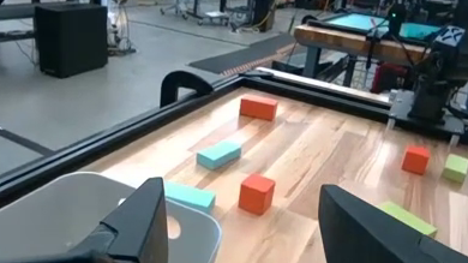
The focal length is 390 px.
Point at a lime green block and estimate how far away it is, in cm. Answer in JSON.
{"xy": [456, 163], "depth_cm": 56.3}
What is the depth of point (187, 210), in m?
0.28
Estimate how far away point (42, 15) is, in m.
3.09
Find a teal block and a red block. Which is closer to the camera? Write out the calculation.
Teal block: at (225, 151), depth ≈ 51.5 cm
Red block: at (257, 189), depth ≈ 41.4 cm
Depths: 41.4 < 51.5
Closer: red block
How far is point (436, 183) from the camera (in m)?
0.53
